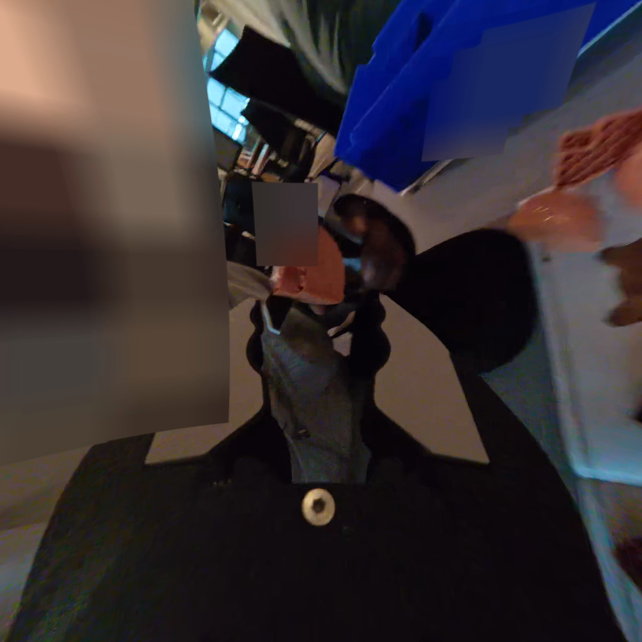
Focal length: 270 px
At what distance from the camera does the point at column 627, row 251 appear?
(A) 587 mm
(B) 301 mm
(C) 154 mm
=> (C) 154 mm
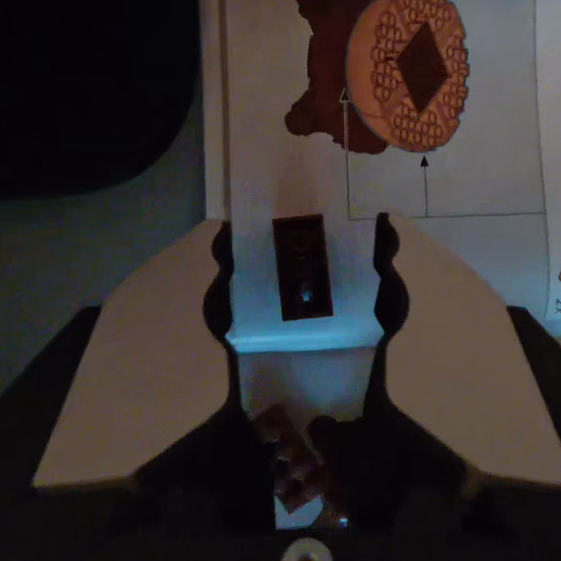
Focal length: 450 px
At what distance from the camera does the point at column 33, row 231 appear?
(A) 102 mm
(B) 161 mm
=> (B) 161 mm
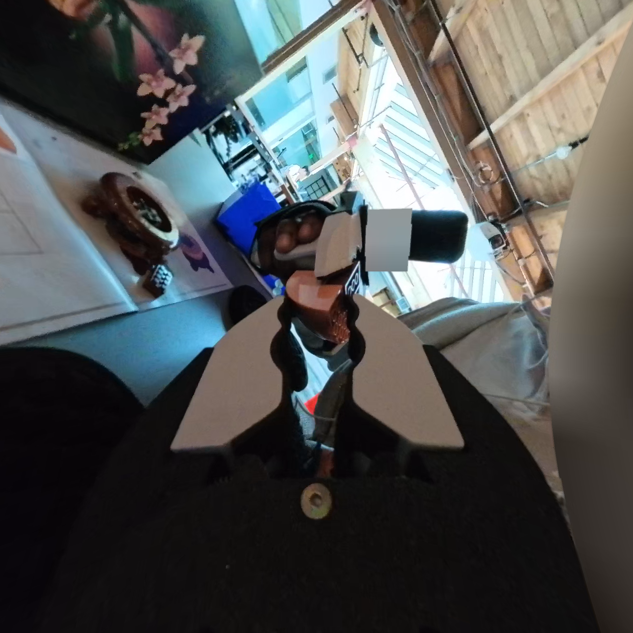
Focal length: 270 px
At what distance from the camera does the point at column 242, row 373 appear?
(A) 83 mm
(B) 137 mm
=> (A) 83 mm
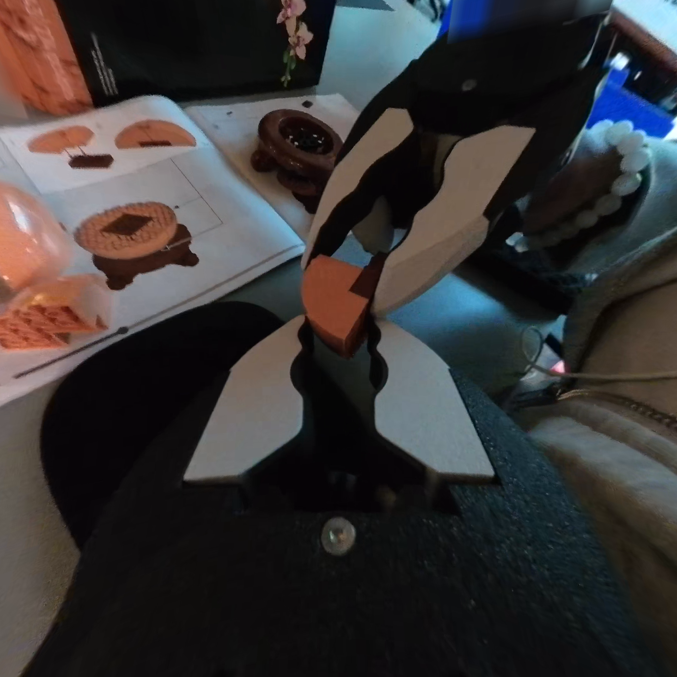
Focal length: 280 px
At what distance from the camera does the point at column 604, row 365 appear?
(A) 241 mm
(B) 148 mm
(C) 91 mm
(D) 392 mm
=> (B) 148 mm
